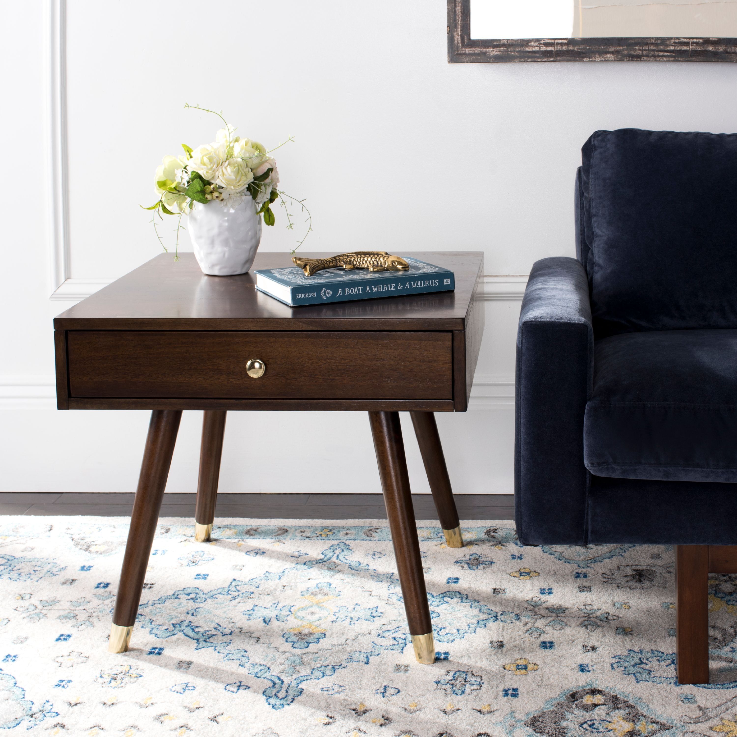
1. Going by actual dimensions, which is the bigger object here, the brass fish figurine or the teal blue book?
The teal blue book.
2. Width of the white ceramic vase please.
0.09 m.
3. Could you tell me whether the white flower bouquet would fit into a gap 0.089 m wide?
No.
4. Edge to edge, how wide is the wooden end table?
0.48 m.
